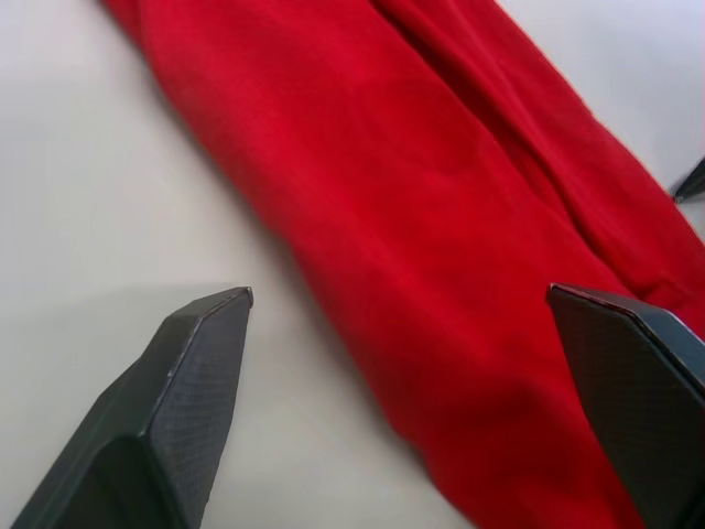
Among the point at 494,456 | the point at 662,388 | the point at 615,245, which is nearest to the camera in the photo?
the point at 662,388

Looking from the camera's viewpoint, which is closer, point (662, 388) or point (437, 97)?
point (662, 388)

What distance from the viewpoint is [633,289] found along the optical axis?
0.136 m

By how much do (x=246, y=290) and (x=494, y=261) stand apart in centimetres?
6.9

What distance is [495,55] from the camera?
158mm

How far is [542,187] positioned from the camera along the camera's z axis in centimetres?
14.1

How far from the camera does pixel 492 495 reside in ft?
0.301

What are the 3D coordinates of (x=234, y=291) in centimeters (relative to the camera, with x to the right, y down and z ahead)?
(-2.4, 0.6, 8.8)

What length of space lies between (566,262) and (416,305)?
6.0 centimetres

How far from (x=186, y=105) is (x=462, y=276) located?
0.084m

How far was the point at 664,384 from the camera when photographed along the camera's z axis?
2.48 inches

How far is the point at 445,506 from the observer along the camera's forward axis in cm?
9.3

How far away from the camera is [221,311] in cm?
8.1

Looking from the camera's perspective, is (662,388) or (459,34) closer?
(662,388)

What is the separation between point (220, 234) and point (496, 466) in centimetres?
8.7

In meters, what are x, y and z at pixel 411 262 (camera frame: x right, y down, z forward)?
(0.015, 0.000, 0.109)

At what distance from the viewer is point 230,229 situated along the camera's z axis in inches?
4.64

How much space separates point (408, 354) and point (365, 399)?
2.1 cm

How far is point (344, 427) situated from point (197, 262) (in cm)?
5.4

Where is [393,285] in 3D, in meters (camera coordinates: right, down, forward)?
(0.010, 0.005, 0.100)

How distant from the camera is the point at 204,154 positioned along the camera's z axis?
12.5cm

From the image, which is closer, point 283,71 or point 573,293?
point 573,293

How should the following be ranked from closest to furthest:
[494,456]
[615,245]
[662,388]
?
1. [662,388]
2. [494,456]
3. [615,245]
